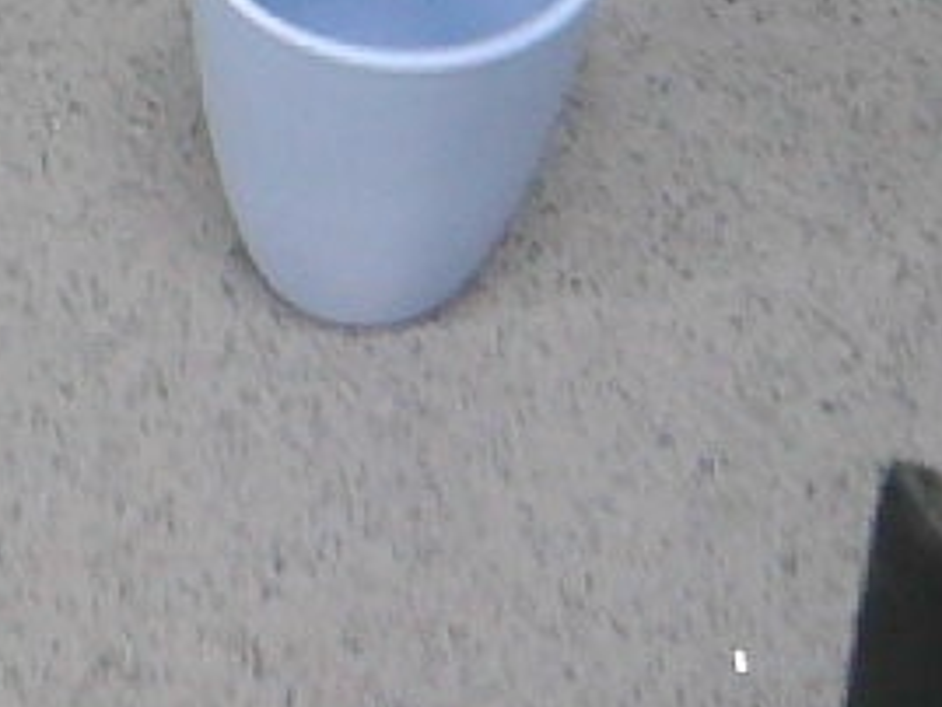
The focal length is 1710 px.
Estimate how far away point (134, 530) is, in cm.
35.0
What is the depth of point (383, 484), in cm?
35.7
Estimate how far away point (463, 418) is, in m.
0.366
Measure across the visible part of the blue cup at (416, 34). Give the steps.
Actual span ≈ 7.0 cm
Endpoints: (201, 57), (588, 16)
Apparent span = sqrt((588 - 201)^2 + (57 - 16)^2) = 389 px
